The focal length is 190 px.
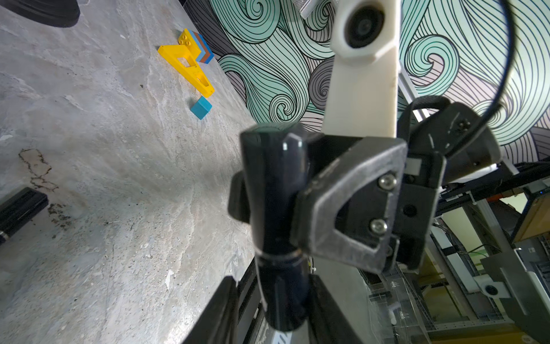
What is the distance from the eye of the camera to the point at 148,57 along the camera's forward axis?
38.5cm

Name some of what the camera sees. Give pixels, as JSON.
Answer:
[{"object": "black held lipstick", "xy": [268, 167]}]

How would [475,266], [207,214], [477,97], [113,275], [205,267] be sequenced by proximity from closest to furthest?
[113,275] < [205,267] < [207,214] < [477,97] < [475,266]

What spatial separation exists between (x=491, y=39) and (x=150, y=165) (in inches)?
30.83

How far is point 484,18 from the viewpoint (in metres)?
0.455

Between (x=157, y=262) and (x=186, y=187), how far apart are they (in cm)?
11.5

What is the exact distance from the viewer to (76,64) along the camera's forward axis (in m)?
0.267

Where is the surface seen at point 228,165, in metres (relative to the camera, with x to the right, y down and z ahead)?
(-0.097, -0.021, 0.430)

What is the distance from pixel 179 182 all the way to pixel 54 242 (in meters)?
0.151

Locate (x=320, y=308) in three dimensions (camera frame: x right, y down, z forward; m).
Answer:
(0.018, 0.045, 0.070)

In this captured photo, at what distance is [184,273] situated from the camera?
252 mm

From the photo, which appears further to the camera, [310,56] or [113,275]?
[310,56]

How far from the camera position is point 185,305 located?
0.774 feet

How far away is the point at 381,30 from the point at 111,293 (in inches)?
11.63

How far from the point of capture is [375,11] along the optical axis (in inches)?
4.15

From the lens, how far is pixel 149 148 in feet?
0.973

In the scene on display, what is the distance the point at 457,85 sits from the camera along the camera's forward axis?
1.660ft

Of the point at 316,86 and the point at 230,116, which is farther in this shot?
the point at 316,86
